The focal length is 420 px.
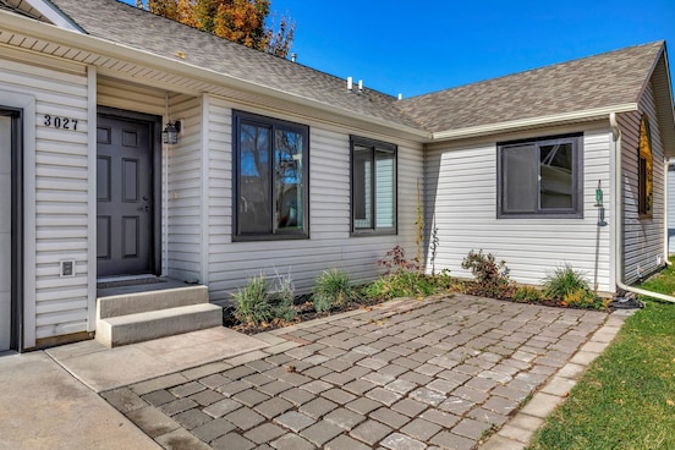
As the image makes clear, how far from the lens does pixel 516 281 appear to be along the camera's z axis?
756 centimetres

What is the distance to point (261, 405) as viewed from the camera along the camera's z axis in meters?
2.83

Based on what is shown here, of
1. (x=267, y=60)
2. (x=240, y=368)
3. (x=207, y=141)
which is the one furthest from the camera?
(x=267, y=60)

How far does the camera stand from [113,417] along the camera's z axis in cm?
258

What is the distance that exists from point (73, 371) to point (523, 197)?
6951 mm

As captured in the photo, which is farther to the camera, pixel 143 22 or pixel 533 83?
pixel 533 83

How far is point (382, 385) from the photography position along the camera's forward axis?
322 cm

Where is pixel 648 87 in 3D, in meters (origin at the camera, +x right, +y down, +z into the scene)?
(6.06, -2.69, 8.44)

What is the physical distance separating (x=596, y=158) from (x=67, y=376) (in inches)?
289

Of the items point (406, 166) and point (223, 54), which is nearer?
point (223, 54)

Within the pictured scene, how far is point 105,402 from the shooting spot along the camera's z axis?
9.09 ft

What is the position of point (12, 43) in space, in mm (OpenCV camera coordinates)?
(-2821, -1577, 3535)

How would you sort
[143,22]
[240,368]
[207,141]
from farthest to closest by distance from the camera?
[143,22] → [207,141] → [240,368]

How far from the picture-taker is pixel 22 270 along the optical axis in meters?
3.66

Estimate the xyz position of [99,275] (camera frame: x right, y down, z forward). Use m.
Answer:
(-2.94, 0.63, 5.09)

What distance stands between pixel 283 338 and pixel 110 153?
3144mm

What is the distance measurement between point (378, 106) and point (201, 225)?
217 inches

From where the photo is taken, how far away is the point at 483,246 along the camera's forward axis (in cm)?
791

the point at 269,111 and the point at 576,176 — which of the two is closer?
the point at 269,111

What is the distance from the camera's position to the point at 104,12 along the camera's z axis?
551 centimetres

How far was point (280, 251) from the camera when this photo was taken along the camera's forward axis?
5.99m

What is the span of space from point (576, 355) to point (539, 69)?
7232 millimetres

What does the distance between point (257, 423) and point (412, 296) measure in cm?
448
